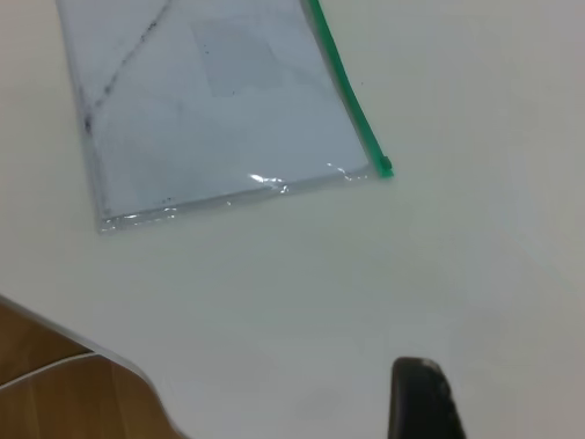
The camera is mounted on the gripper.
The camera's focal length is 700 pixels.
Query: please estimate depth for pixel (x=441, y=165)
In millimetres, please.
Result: Pixel (x=441, y=165) lies at roughly 585 millimetres from the camera.
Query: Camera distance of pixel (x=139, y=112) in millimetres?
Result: The depth at pixel (x=139, y=112) is 587 millimetres.
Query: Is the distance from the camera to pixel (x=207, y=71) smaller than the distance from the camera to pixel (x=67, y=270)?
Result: No.
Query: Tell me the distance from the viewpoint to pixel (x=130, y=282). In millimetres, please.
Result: The camera is separated from pixel (x=130, y=282) by 507 millimetres.
